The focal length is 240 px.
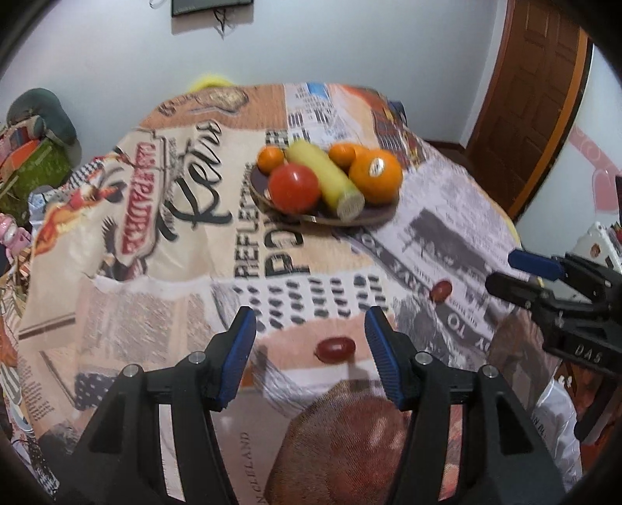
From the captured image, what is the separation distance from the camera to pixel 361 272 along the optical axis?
0.722ft

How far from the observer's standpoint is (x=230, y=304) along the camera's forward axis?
0.619 feet

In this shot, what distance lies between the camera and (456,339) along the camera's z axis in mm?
184

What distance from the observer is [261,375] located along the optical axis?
0.15 metres

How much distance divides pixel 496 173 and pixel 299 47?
5.844 ft

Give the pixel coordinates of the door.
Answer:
[521, 97]

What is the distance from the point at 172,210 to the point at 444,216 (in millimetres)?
355

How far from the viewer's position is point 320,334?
0.588 feet

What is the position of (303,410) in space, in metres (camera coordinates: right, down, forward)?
(-0.005, 0.108, 0.135)

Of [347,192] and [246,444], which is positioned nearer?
[246,444]

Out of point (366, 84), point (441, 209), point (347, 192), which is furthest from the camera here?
point (366, 84)

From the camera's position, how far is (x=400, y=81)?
1.23 metres

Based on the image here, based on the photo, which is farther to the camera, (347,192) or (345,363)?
(347,192)

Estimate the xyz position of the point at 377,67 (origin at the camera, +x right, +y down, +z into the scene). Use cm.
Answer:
(40.5, -113.3, 111.6)

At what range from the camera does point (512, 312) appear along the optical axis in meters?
0.20

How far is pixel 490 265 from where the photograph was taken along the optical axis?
0.800ft

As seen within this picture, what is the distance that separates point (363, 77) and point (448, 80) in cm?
77.1

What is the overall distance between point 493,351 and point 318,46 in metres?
1.44
